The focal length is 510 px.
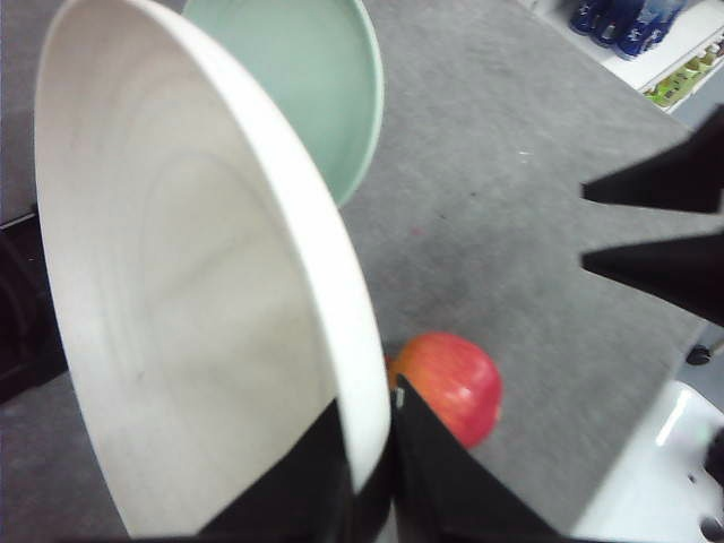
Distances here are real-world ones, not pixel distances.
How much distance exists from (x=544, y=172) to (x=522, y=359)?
0.254 m

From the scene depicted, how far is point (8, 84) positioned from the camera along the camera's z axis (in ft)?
1.506

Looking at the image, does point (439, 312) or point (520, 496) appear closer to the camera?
point (520, 496)

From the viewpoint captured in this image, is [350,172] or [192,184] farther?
[350,172]

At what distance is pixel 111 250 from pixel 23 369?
17.5 cm

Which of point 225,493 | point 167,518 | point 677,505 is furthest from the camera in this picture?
point 677,505

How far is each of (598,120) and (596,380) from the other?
0.394 meters

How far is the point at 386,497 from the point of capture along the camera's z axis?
99 mm

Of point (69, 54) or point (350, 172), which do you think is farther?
point (350, 172)

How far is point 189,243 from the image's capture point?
15.8 cm

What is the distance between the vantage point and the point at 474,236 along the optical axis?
508 mm

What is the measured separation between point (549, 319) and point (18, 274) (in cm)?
40.4

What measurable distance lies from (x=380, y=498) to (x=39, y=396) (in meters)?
0.319

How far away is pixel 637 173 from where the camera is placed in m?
0.231

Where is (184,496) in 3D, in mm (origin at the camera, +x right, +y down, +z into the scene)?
(-68, 80, 184)

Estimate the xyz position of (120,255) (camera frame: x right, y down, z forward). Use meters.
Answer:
(-0.097, -0.006, 0.196)

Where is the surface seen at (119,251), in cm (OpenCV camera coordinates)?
(-9.7, -0.7, 19.5)

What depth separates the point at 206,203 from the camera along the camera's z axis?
145 mm

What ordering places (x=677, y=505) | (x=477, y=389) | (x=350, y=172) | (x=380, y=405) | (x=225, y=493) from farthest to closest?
1. (x=677, y=505)
2. (x=350, y=172)
3. (x=477, y=389)
4. (x=225, y=493)
5. (x=380, y=405)

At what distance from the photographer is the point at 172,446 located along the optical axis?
0.627ft

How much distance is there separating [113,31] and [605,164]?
24.24 inches

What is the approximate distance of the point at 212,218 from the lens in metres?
0.146

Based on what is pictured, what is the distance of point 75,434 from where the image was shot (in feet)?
1.056
